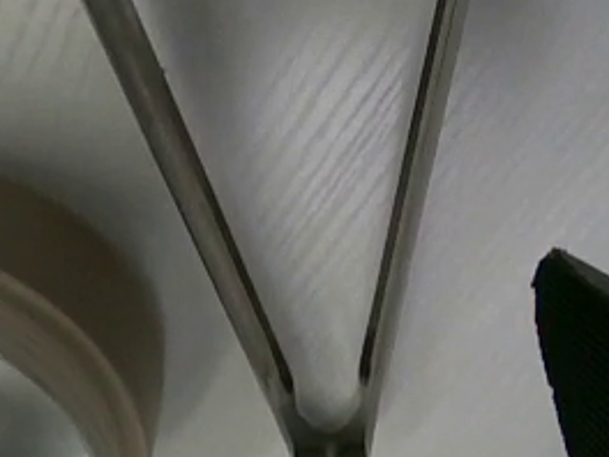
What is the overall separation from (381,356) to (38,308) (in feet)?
0.31

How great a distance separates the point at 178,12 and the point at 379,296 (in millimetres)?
88

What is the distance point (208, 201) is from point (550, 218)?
0.08 m

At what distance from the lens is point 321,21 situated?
0.20 metres

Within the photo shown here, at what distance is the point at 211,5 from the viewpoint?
19.3 cm

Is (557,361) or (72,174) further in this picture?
(72,174)

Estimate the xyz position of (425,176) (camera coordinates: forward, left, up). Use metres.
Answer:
(0.214, -0.028, 0.013)

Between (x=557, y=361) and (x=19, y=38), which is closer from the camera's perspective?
(x=557, y=361)

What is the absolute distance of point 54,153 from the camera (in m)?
0.21

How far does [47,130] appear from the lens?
0.693ft

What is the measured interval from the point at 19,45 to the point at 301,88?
6.5 centimetres

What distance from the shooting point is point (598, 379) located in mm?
124

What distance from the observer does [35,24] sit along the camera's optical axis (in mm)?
197

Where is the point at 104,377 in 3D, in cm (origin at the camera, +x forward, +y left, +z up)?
(20.1, 4.4, -3.2)

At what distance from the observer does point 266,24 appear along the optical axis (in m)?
0.20

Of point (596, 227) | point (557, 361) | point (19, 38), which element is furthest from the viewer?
point (596, 227)

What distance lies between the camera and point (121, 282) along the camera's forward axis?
225 mm

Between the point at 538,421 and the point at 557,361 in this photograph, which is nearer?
the point at 557,361

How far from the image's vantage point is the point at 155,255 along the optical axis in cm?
22.9

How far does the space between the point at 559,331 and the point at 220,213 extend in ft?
0.34

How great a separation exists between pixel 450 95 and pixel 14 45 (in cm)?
9.9

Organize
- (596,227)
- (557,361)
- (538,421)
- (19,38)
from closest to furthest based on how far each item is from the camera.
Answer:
(557,361)
(19,38)
(596,227)
(538,421)

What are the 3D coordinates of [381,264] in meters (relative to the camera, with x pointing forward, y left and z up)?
(0.228, -0.019, -0.008)
